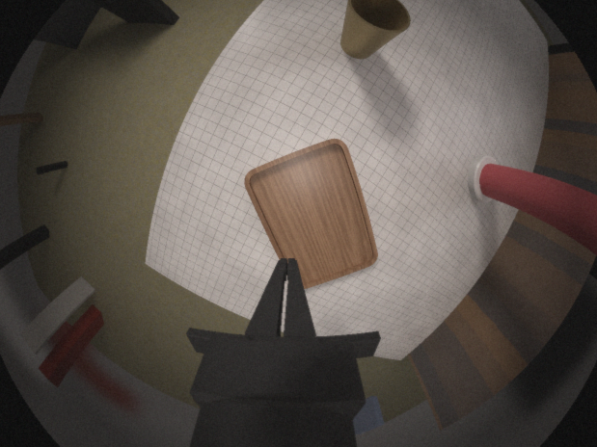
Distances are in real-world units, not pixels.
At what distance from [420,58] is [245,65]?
0.272m

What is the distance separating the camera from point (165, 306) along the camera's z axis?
4.619ft

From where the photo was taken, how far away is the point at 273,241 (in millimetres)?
291

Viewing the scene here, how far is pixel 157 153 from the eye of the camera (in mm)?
1002

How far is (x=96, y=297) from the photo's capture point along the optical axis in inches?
56.77

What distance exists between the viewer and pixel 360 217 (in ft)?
0.947

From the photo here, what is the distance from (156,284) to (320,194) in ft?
5.507

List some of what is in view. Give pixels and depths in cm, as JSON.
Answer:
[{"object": "cup", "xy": [366, 34], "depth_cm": 14.1}, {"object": "tray", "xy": [314, 211], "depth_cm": 28.5}]

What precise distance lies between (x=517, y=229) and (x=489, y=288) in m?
0.182

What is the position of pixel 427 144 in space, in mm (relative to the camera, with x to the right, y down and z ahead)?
(200, -124, 253)

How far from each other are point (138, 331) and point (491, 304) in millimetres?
2855

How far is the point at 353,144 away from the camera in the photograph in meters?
0.257

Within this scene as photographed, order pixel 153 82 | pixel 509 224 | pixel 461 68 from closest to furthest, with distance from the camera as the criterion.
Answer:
pixel 461 68 < pixel 509 224 < pixel 153 82

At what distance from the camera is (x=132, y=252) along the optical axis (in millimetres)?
1231

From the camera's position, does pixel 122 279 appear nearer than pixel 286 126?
No

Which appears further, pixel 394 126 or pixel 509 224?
pixel 509 224

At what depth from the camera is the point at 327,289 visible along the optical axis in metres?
0.335

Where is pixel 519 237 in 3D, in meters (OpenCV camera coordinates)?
(0.588, 0.034, 0.306)
